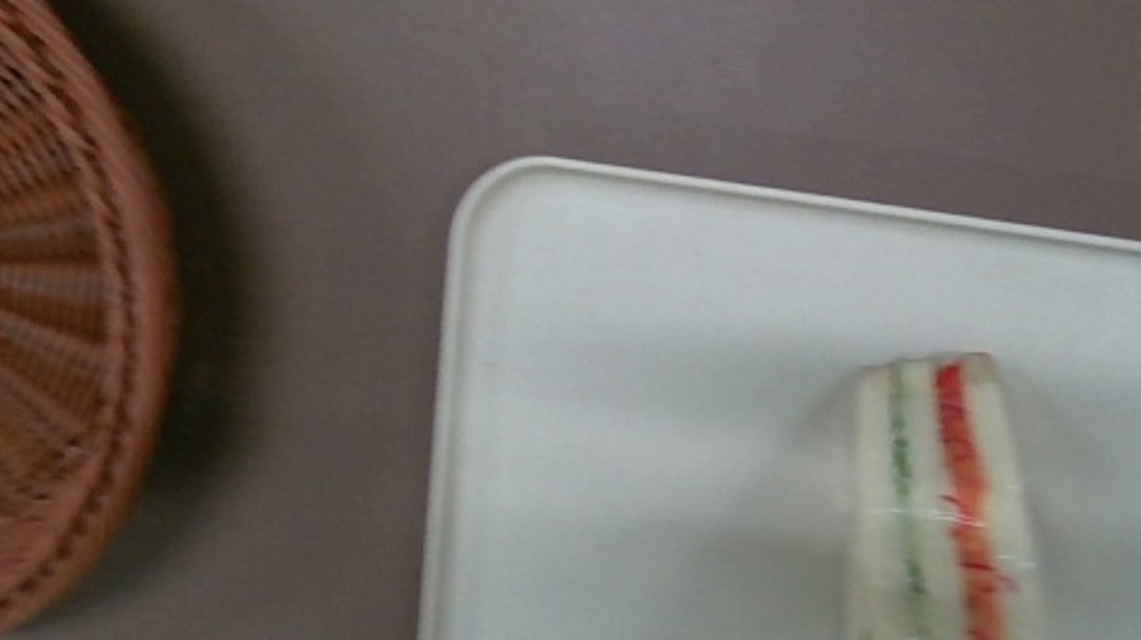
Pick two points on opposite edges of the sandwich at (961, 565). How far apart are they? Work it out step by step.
Physical size ≈ 6.0 cm
Opposite edges: (844, 565), (1033, 565)
Size in the image = 1033 - 844 = 189 px
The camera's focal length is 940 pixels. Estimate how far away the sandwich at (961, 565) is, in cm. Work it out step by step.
Depth = focal length * physical size / size in the image = 940 * 6.0 / 189 = 29.8 cm
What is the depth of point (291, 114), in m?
0.346
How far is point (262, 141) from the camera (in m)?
0.349
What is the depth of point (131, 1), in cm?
34.3
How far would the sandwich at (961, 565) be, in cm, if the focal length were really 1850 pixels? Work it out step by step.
Depth = focal length * physical size / size in the image = 1850 * 6.0 / 189 = 58.7 cm
